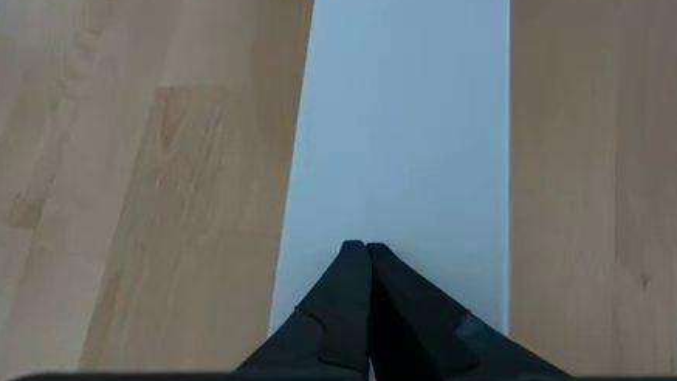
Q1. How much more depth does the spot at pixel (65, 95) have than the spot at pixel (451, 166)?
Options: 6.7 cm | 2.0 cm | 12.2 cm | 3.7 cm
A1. 12.2 cm

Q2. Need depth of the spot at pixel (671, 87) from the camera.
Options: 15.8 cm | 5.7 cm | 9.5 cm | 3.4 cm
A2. 15.8 cm

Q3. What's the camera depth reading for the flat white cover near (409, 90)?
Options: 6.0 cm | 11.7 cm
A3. 11.7 cm

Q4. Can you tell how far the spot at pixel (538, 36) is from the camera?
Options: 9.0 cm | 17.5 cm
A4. 17.5 cm

